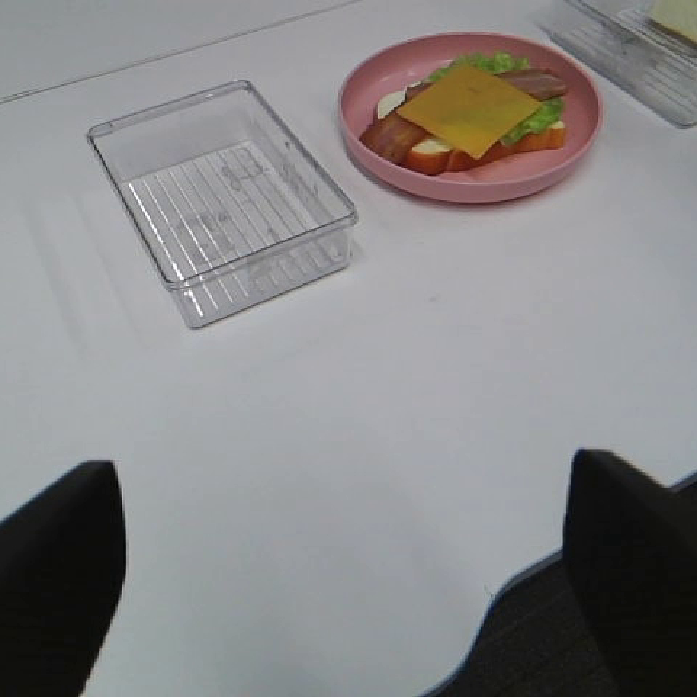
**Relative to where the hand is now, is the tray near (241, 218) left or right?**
Left.

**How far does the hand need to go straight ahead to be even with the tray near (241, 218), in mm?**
About 429 millimeters.

